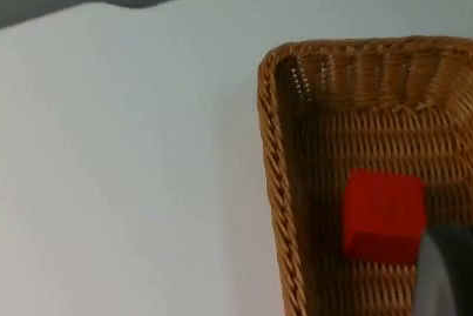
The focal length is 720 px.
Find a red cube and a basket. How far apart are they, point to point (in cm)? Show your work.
Red cube: pixel (384, 204), depth ≈ 51.4 cm
Basket: pixel (427, 108), depth ≈ 62.0 cm
Offset in the image plane ≈ 9.0 cm
Depth offset = 62.0 − 51.4 = 10.6 cm
Total distance = √(offset in the image plane² + depth offset²) = √(9.0² + 10.6²) = 13.9 cm
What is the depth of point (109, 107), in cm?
63.2
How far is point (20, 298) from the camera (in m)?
0.53
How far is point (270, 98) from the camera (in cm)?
55.5
